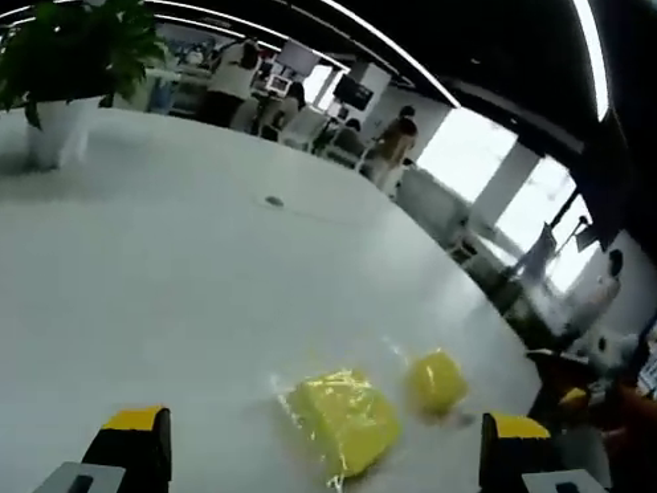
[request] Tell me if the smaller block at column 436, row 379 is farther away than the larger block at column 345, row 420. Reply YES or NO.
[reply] YES
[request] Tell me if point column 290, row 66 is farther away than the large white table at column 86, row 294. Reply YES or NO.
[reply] YES
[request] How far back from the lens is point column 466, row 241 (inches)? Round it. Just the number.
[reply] 89
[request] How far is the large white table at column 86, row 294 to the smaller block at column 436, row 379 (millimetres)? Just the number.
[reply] 389
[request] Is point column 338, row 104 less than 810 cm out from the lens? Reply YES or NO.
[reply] YES
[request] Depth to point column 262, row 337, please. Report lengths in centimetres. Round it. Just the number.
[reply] 27
